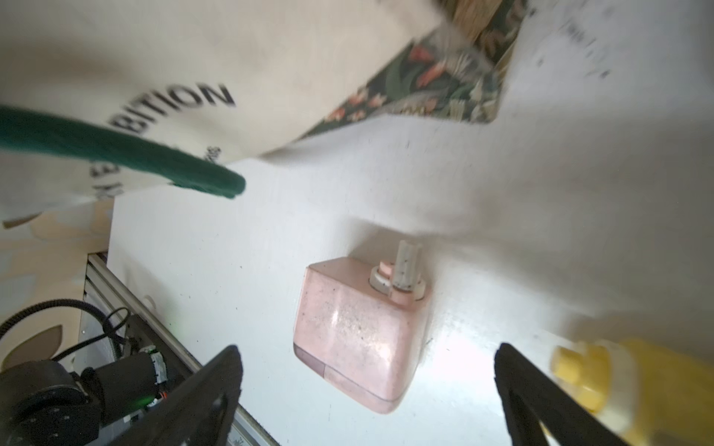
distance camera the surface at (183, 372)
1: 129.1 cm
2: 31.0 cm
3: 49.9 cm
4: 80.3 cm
2
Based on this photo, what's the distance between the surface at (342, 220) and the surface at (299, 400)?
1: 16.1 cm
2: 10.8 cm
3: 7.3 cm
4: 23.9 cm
1
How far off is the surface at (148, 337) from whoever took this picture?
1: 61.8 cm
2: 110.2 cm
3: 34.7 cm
3
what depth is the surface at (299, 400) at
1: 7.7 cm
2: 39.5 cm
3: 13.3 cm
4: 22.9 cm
4
